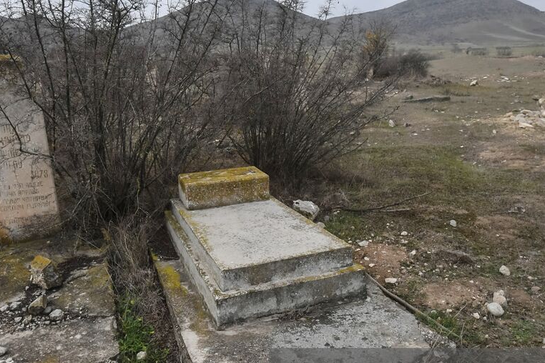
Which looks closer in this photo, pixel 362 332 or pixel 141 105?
pixel 362 332

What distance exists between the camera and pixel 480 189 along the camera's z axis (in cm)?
595

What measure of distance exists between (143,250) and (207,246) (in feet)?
3.36

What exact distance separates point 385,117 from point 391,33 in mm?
3333

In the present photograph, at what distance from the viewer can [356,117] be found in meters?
6.05

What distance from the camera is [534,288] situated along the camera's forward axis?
3.62 metres

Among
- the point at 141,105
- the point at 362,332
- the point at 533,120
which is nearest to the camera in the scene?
the point at 362,332

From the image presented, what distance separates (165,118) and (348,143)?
269cm

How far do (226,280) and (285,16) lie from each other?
3731mm

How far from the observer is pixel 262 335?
2.90 meters

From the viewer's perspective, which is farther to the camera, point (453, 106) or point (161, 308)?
point (453, 106)

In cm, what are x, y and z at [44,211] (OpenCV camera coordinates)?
(-210, 28, 440)

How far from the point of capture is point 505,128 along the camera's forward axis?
9.24 meters

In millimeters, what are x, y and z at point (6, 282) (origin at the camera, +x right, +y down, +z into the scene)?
(-2006, 760, 3603)

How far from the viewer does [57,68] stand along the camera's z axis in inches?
161

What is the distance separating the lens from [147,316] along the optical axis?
11.3ft

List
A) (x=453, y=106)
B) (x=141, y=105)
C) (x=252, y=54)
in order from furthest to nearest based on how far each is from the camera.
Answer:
1. (x=453, y=106)
2. (x=252, y=54)
3. (x=141, y=105)

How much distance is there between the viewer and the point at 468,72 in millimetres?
20138

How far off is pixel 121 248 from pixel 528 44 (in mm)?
55004

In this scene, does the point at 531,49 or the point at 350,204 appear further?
the point at 531,49

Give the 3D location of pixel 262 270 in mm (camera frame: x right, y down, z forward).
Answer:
(-62, 570, 3084)

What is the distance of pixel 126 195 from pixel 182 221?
0.80 m

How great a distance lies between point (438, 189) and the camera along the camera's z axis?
596 centimetres
